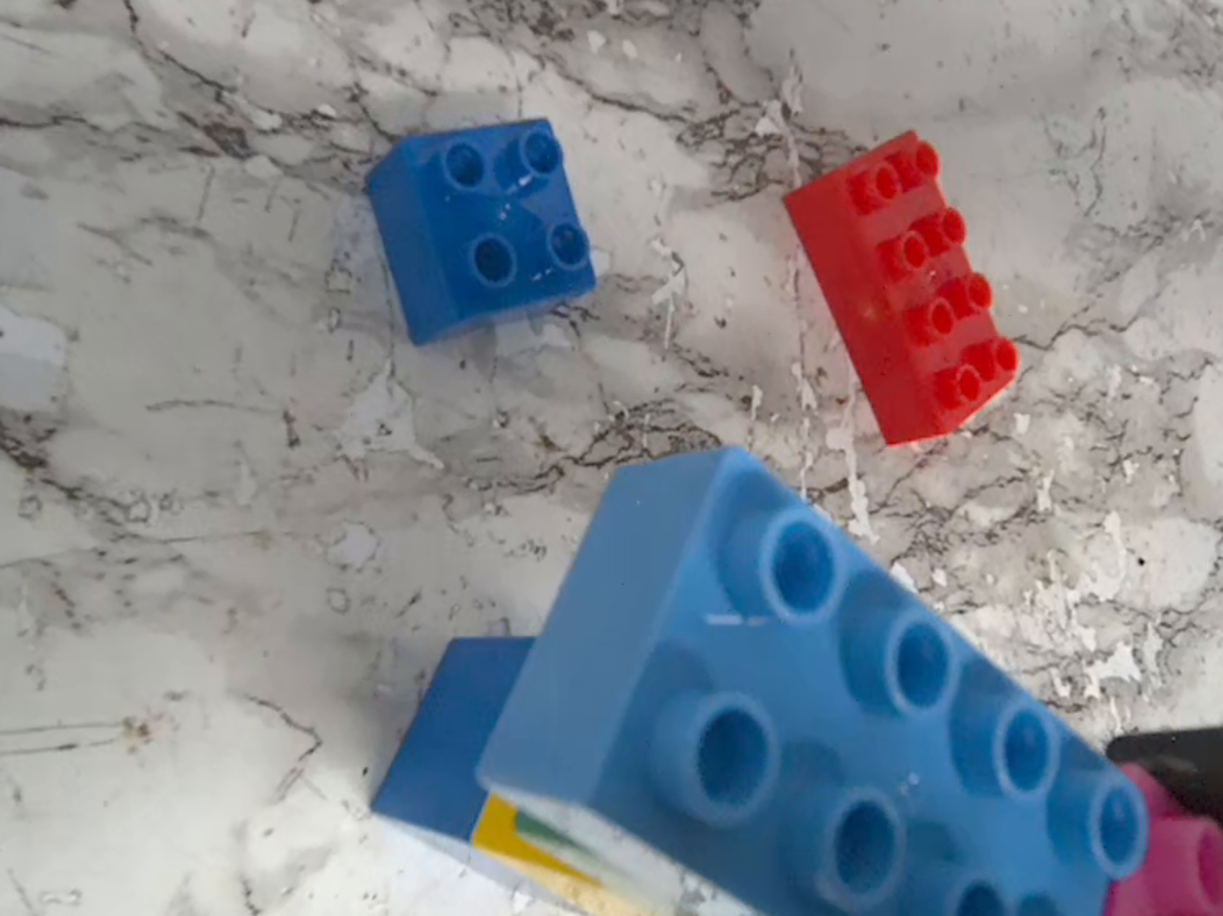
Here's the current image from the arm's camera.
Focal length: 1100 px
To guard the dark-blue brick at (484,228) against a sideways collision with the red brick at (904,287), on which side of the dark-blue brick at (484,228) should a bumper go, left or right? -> Right.
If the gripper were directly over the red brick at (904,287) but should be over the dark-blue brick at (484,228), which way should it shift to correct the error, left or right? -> Left.
